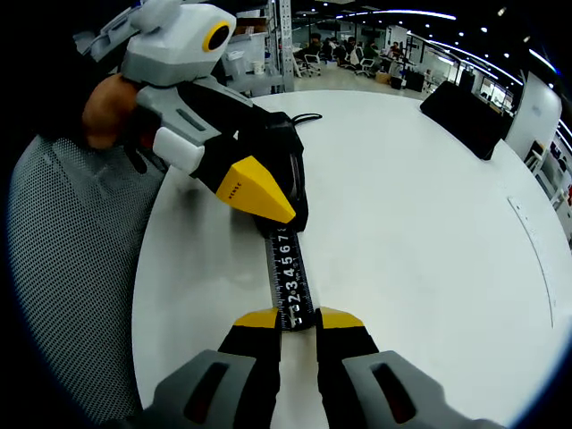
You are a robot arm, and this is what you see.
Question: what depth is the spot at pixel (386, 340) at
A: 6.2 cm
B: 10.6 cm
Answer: B

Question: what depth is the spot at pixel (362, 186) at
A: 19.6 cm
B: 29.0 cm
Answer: A

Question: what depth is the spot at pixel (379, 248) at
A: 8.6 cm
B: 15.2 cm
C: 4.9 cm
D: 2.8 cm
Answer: B

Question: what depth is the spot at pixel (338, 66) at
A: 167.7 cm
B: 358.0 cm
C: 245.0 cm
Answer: B

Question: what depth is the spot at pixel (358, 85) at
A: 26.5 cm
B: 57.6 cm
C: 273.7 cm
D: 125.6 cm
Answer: C

